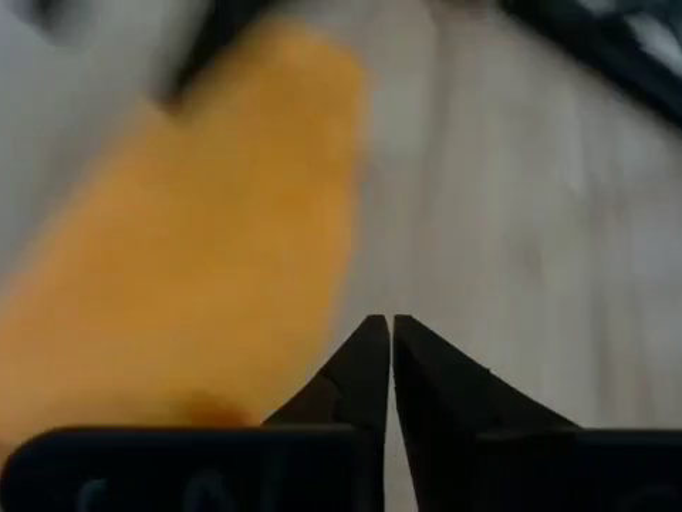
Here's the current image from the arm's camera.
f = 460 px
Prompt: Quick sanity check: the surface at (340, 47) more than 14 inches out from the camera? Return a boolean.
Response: false

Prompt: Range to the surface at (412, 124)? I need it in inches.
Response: about 11.0 inches

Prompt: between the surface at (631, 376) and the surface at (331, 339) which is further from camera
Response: the surface at (631, 376)

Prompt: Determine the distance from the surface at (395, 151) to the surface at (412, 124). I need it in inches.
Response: about 1.1 inches

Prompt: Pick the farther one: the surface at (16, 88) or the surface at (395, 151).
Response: the surface at (395, 151)

